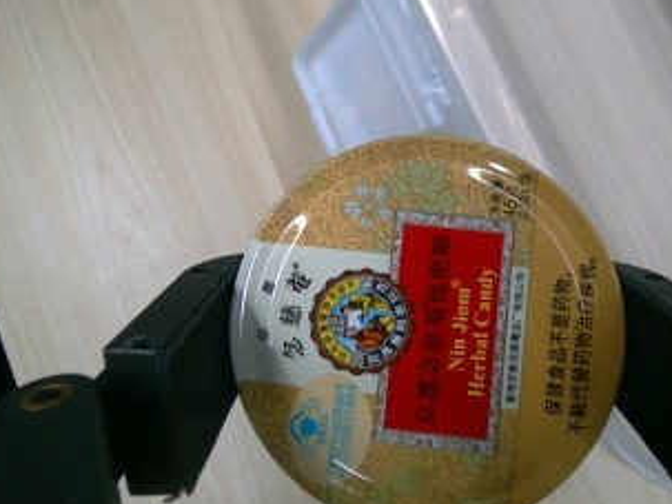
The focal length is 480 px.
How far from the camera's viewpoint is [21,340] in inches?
9.19

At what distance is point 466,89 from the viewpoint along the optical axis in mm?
249

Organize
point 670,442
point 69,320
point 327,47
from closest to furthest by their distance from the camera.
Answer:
1. point 670,442
2. point 327,47
3. point 69,320

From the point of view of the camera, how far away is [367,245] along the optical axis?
0.266ft

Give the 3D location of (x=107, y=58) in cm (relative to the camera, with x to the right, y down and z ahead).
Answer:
(-11.6, -9.8, 25.2)

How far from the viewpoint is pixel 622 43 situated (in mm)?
253

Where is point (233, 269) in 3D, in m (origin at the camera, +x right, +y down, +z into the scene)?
(-0.019, 0.003, 0.093)

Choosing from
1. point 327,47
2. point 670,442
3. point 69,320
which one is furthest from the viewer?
point 69,320

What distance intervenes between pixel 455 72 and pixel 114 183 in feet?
0.600

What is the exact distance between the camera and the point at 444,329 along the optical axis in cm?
7.9

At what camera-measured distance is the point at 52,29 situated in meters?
0.254

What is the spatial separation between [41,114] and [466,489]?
0.861 feet

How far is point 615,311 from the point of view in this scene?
0.077 metres

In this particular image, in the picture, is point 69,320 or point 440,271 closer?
point 440,271

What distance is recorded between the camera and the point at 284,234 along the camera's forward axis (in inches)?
3.29

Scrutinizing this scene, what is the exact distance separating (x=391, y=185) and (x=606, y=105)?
226mm

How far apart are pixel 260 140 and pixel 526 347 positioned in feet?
0.640

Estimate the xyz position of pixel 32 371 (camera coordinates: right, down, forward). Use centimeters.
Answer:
(-14.0, 5.5, 23.1)

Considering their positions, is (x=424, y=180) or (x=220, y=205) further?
(x=220, y=205)

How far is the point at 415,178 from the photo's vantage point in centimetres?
8.1

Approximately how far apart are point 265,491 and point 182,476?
0.559ft

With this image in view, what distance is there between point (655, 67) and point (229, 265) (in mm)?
272
